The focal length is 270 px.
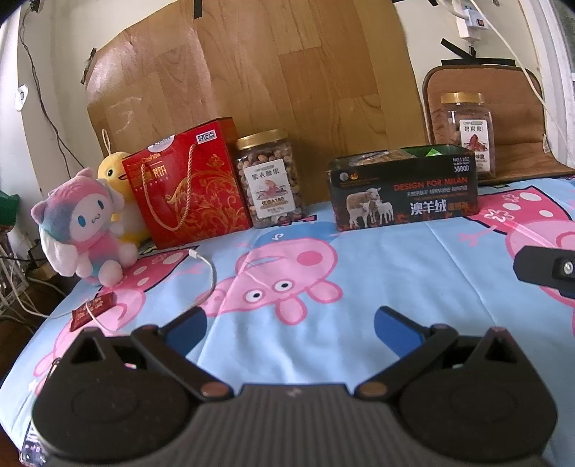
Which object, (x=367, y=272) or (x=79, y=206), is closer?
(x=367, y=272)

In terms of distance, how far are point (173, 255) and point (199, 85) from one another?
35.4cm

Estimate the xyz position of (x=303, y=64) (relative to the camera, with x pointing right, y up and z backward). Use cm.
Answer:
(1.8, 35.2, -43.1)

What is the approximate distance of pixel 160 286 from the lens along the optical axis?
1.082 ft

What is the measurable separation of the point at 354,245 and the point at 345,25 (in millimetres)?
435

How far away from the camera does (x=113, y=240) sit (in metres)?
0.401

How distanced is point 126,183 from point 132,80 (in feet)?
0.873

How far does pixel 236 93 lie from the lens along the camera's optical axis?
0.467 metres

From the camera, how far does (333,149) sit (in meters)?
0.511

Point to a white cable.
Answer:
(193, 254)

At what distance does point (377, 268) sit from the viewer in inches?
10.00

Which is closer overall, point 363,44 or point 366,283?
point 366,283

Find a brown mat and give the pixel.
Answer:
(518, 119)

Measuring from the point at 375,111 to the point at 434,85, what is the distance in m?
0.144

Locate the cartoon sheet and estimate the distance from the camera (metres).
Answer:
(377, 259), 0.267 metres

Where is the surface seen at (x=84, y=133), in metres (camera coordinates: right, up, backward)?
(-0.556, 0.300, -0.497)

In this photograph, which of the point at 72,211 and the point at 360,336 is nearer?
the point at 360,336

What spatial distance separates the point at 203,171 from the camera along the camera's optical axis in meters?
0.409

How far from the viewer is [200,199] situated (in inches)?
17.02

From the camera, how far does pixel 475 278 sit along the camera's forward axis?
0.196 metres
